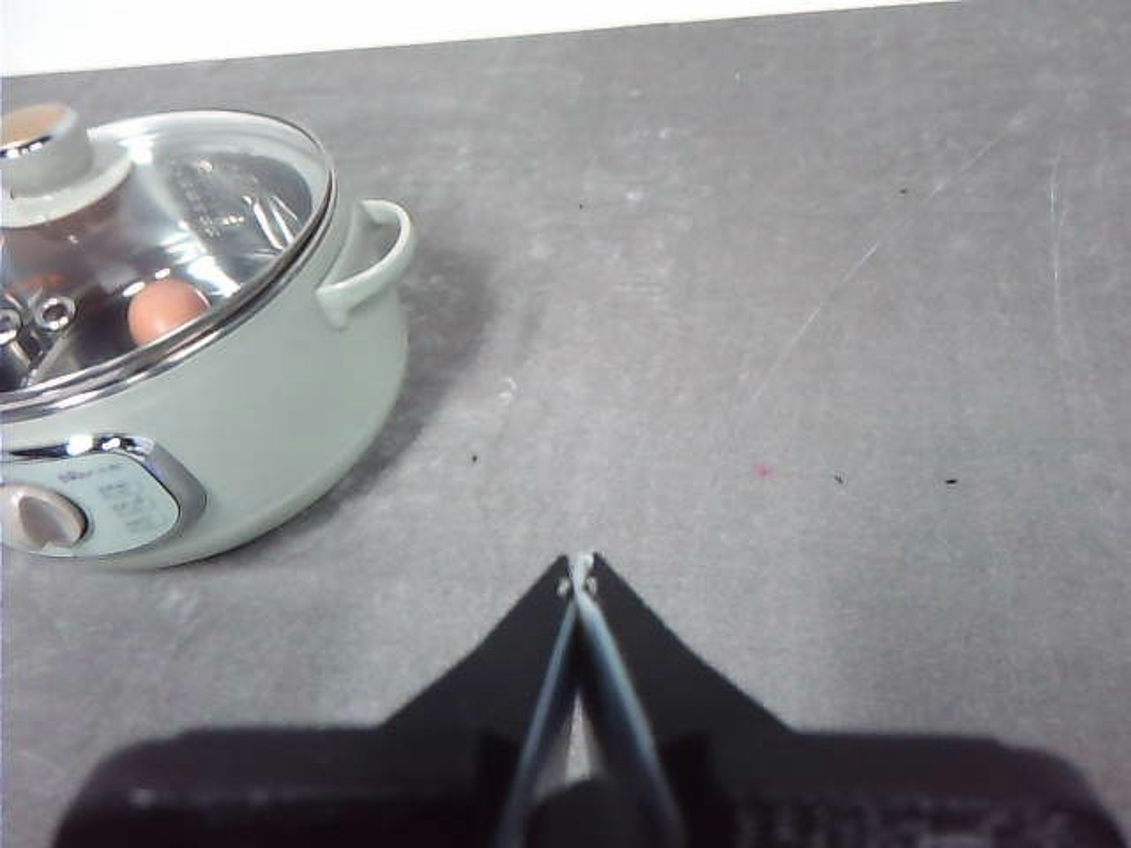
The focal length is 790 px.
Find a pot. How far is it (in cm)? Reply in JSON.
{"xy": [214, 416], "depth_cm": 35.0}
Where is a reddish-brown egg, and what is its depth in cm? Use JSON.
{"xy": [168, 313], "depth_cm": 42.4}
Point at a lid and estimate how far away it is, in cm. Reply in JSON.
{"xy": [168, 232], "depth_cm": 47.6}
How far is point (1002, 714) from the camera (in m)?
0.319
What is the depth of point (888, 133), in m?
0.583
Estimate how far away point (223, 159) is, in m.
0.461
